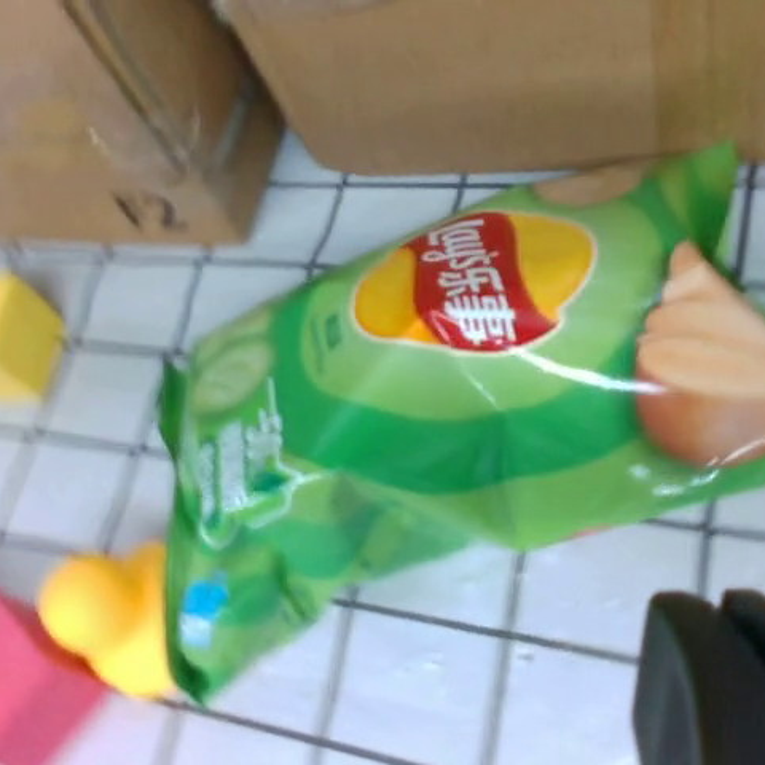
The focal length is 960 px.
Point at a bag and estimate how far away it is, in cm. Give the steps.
Location: (533, 373)
Edge pixels: (174, 511), (747, 302)
Size in the image = √((747 - 174)² + (511 - 302)²) = 610 px
True size ≈ 15.3 cm
Depth = focal length · true size / size in the image = 960 · 15.3 / 610 = 24.1 cm
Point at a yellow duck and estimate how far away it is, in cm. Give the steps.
Location: (101, 604)
Edge pixels: (100, 556), (109, 684)
Size in the image = √((109 - 100)² + (684 - 556)²) = 128 px
True size ≈ 3.9 cm
Depth = focal length · true size / size in the image = 960 · 3.9 / 128 = 29.2 cm
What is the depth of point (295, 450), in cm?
23.0
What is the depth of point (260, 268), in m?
0.365
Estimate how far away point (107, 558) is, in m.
0.299
